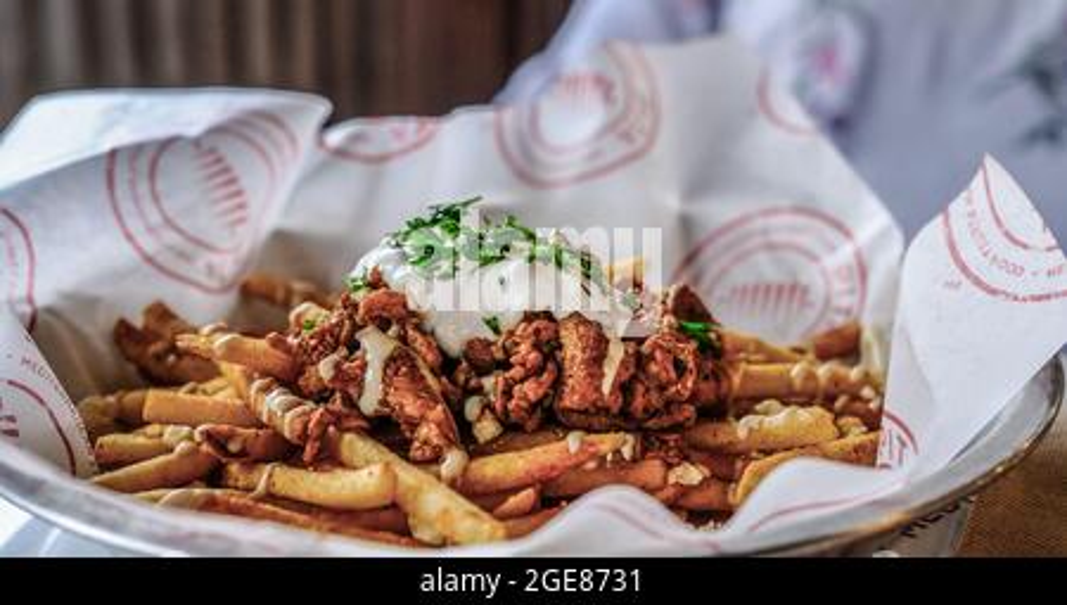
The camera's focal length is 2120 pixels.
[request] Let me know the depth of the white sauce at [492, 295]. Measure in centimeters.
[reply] About 55.9 centimeters
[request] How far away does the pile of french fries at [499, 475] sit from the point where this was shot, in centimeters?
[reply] About 53.6 centimeters
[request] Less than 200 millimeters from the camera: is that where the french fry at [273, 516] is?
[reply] No
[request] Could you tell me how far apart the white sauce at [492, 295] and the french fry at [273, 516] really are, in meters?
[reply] About 0.085 meters
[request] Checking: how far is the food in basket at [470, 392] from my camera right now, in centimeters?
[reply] About 55.8 centimeters
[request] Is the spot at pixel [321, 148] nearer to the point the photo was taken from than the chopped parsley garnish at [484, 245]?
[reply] No
